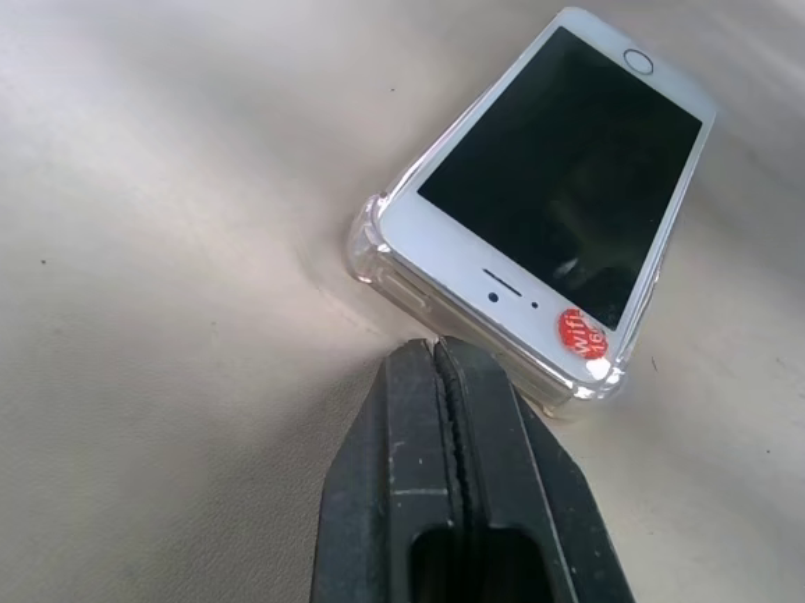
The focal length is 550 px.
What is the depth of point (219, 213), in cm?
10.7
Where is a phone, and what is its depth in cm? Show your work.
Location: (522, 236)
Edge pixels: (451, 127), (657, 272)
Apparent span = √((657 - 451)² + (272 - 127)²) = 252 px
True span ≈ 5.7 cm
Depth = focal length × true span / apparent span = 550 × 5.7 / 252 = 12.4 cm
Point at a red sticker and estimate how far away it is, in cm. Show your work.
Location: (582, 337)
Edge pixels: (561, 316), (602, 355)
Apparent span = √((602 - 561)² + (355 - 316)²) = 57 px
True span ≈ 1.1 cm
Depth = focal length × true span / apparent span = 550 × 1.1 / 57 = 10.6 cm
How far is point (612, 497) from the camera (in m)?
0.102
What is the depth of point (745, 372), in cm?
12.9
